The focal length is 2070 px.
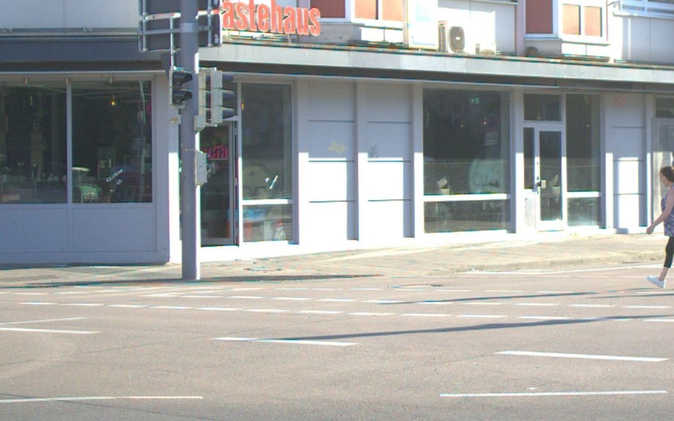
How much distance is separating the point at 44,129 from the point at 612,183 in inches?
509

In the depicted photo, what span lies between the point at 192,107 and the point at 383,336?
1292 centimetres

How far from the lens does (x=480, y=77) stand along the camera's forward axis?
39.8 meters

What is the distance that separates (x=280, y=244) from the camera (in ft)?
121

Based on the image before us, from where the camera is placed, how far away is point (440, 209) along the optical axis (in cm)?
4026

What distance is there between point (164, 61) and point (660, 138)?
1600cm

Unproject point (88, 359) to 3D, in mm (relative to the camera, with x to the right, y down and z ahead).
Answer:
(-2031, 1214, 16916)

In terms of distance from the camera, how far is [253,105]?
3630cm

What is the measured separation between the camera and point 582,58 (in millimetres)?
43053

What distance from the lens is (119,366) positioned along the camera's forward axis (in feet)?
52.9

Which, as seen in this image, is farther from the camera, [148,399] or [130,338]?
[130,338]

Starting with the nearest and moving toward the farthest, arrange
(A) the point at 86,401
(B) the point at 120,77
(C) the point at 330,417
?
1. (C) the point at 330,417
2. (A) the point at 86,401
3. (B) the point at 120,77

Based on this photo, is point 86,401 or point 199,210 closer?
point 86,401

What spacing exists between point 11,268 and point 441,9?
382 inches

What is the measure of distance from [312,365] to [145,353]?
196 cm

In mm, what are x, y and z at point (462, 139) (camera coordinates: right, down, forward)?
(3028, -1718, 50075)

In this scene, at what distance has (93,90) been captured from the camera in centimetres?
3516

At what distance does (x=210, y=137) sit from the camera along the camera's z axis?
31.5 metres

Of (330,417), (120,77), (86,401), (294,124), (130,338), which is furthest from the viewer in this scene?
(294,124)

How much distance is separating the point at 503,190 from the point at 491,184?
11.5 inches

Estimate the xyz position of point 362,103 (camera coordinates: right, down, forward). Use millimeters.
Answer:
(475, -1989, 38565)

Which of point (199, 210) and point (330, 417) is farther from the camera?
point (199, 210)

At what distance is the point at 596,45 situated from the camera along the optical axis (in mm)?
43350
